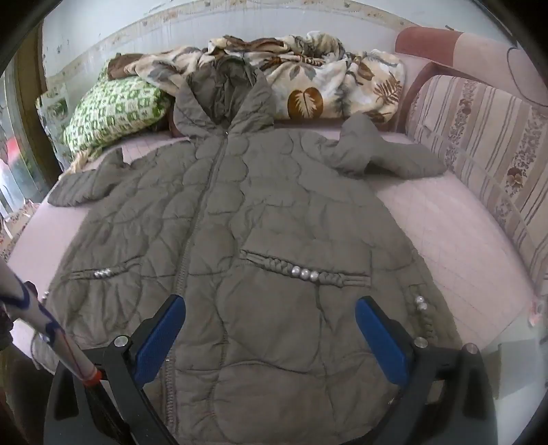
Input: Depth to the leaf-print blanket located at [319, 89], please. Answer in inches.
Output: 20.5
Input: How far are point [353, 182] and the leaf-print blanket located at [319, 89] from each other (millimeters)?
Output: 427
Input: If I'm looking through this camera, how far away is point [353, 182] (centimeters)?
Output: 30.4
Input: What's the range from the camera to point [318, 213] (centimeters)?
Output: 26.2
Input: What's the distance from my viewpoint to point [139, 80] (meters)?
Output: 0.436
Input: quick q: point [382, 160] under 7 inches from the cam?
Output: no
